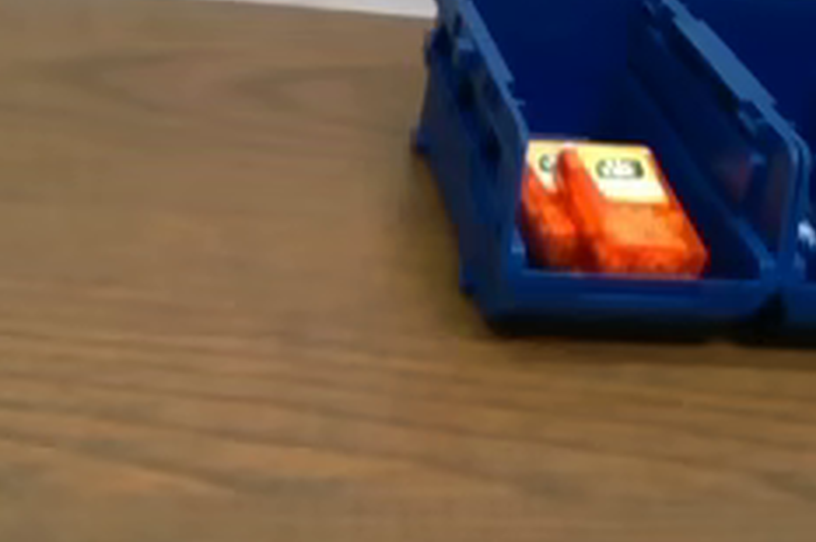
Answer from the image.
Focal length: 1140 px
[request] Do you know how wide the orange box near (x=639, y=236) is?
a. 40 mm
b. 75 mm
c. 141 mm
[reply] a
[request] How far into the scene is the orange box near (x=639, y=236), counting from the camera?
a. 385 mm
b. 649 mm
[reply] a
